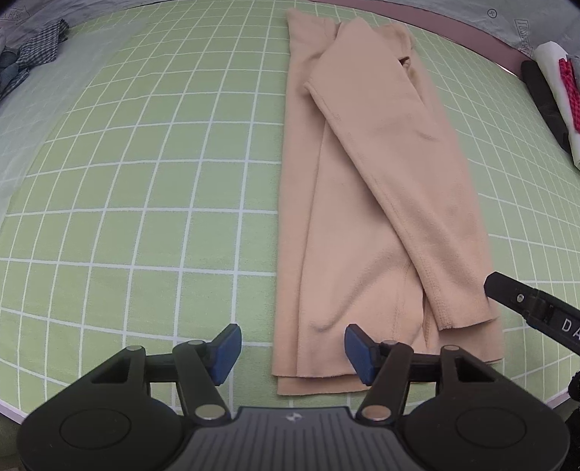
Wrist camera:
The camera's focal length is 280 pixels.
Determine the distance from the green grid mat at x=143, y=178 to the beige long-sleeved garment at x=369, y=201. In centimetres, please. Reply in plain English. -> From the green grid mat at x=143, y=178 to the beige long-sleeved garment at x=369, y=201 it is 18.3 centimeters.
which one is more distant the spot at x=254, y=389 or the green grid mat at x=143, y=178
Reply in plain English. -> Between the spot at x=254, y=389 and the green grid mat at x=143, y=178, the greater distance from the camera belongs to the green grid mat at x=143, y=178.
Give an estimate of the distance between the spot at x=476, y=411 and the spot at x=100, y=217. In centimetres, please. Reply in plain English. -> Taking depth into account, the spot at x=476, y=411 and the spot at x=100, y=217 are 25.4 centimeters apart.
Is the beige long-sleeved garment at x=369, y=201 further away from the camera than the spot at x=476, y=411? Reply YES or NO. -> YES
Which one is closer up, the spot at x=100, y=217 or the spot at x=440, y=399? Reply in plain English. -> Of the two, the spot at x=100, y=217 and the spot at x=440, y=399, the one nearest the camera is the spot at x=440, y=399.
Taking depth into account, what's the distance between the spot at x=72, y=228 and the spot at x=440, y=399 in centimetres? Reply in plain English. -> The direct distance between the spot at x=72, y=228 and the spot at x=440, y=399 works out to 26.2 centimeters.
